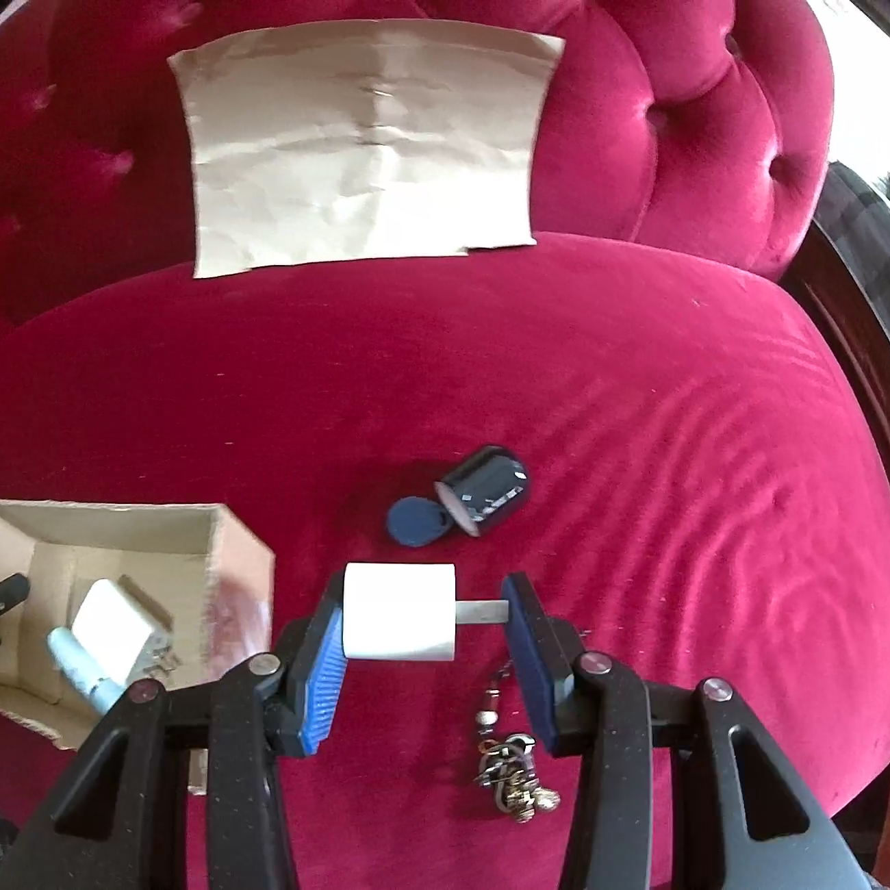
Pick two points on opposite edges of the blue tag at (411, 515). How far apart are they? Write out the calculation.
Physical size ≈ 2.9 cm
Edge pixels: (398, 500), (433, 542)
Size in pixels = √((433 - 398)² + (542 - 500)²) = 55 px
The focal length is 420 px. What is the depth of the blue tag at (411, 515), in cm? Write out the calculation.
Distance = focal length · physical size / size in pixels = 420 · 2.9 / 55 = 22.1 cm
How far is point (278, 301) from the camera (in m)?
0.30
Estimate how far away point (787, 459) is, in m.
0.25
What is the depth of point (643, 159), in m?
0.29
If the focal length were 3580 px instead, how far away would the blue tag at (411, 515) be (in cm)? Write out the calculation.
Distance = focal length · physical size / size in pixels = 3580 · 2.9 / 55 = 188.8 cm
